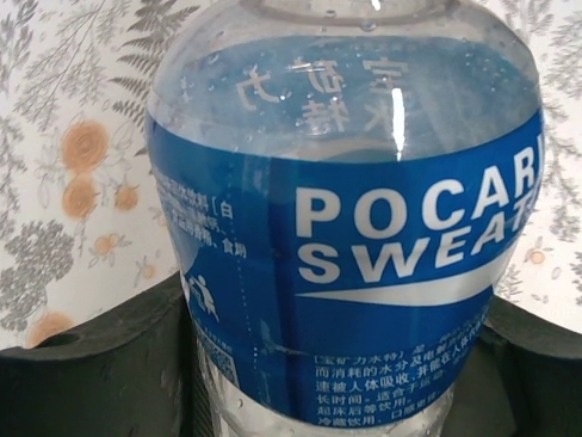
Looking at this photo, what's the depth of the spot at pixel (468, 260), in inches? Its depth is about 2.3 in.
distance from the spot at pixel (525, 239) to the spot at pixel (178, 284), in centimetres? My estimate is 25.4 cm.
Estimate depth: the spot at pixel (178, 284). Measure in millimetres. Depth: 106 mm.
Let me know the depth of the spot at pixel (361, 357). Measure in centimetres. It's 6.2 cm away.
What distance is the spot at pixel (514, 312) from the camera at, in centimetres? Approximately 9.0 cm.
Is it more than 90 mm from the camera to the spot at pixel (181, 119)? No.
